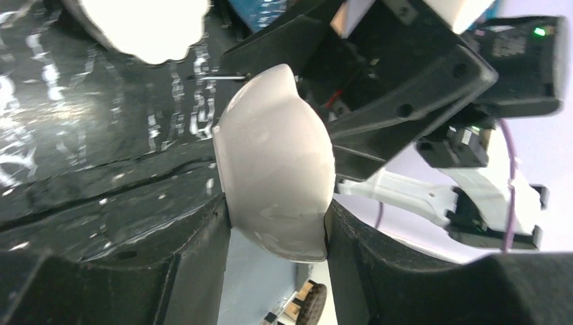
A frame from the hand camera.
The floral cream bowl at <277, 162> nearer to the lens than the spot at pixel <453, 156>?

Yep

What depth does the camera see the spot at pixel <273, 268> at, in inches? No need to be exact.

30 in

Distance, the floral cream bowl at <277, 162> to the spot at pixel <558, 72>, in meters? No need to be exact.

0.20 m

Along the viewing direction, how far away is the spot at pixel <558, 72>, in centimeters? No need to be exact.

19 cm

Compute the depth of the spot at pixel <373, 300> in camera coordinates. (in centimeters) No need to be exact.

6 cm

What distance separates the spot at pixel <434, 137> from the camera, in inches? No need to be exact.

11 in

